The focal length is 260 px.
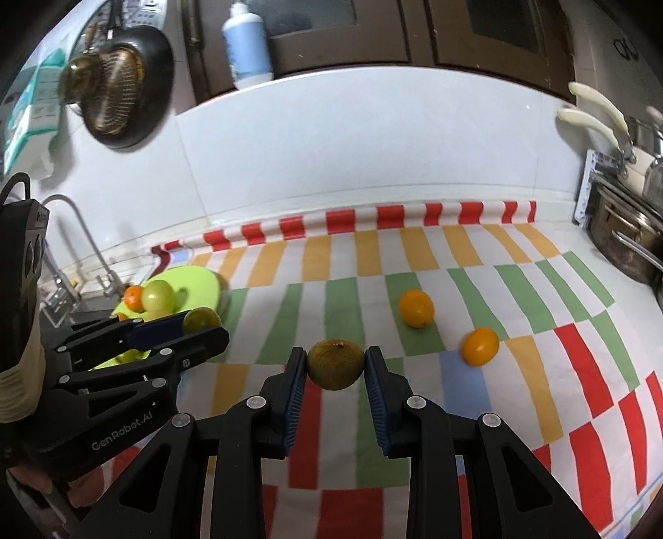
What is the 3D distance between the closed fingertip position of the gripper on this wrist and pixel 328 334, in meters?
0.12

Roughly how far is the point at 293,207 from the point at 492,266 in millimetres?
301

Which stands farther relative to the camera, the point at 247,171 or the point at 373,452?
the point at 247,171

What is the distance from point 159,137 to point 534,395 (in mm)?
580

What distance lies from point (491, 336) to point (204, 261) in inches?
16.48

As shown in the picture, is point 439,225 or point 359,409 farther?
point 439,225

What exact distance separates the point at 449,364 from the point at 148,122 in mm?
507

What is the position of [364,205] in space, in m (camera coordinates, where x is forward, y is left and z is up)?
(0.366, -0.043, 0.118)

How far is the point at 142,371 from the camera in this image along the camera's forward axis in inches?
3.48

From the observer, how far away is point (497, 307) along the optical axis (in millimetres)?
234

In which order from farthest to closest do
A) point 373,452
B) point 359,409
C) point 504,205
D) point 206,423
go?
1. point 504,205
2. point 359,409
3. point 373,452
4. point 206,423

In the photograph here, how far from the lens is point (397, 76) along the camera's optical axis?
0.25 m

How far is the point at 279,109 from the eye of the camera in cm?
28.5

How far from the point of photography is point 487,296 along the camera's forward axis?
24.8 centimetres

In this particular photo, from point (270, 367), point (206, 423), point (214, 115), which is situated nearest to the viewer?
point (206, 423)

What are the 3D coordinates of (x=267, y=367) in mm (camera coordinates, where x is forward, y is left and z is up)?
(222, 63, -75)

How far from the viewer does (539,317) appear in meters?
0.21

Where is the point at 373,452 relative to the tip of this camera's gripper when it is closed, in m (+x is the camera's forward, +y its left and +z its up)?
(0.023, -0.026, -0.082)

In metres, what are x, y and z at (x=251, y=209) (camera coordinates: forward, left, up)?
(0.388, 0.136, 0.124)

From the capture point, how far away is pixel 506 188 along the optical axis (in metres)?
0.34

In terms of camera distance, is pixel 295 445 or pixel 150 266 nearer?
pixel 295 445

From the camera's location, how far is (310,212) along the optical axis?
0.37m

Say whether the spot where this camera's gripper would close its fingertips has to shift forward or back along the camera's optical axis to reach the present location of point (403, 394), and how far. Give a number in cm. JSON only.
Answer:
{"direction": "back", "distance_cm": 4.9}

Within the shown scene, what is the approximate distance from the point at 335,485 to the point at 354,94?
1.368 ft

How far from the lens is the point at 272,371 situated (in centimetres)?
21.7

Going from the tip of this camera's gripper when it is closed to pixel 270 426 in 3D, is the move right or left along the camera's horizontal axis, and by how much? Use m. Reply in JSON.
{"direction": "left", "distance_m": 0.021}

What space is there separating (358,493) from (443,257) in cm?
28.2
